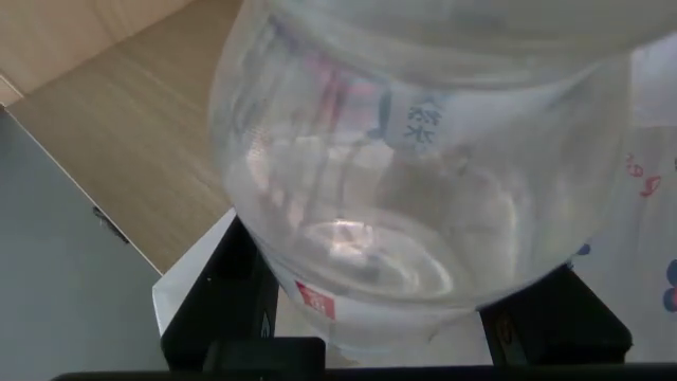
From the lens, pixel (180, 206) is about thirty centimetres away.
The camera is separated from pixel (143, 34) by forty-five centimetres.
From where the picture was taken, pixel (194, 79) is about forty centimetres away.
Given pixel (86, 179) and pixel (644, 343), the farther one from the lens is pixel (86, 179).
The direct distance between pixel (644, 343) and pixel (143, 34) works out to fifty-eight centimetres.
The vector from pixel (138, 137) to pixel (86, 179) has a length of six centimetres.
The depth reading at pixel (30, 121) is thirty-eight centimetres.
